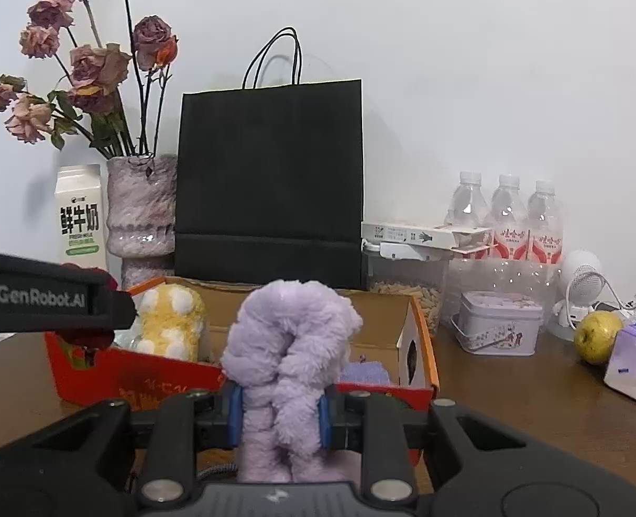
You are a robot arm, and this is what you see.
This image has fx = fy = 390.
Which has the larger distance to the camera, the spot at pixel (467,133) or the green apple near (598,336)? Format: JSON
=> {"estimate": "spot at pixel (467,133)"}
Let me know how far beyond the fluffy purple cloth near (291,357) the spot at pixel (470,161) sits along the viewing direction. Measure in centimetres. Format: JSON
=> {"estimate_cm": 42.9}
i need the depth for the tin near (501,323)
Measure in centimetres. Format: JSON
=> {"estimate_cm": 43.4}
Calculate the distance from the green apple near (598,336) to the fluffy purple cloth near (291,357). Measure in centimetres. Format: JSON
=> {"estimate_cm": 44.5}
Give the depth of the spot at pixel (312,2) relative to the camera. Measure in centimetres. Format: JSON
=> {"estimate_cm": 52.7}
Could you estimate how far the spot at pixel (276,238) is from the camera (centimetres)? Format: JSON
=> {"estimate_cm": 48.6}
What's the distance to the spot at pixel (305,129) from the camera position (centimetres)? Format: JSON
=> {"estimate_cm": 45.6}
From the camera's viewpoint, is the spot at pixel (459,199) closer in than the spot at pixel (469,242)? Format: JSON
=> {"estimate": false}
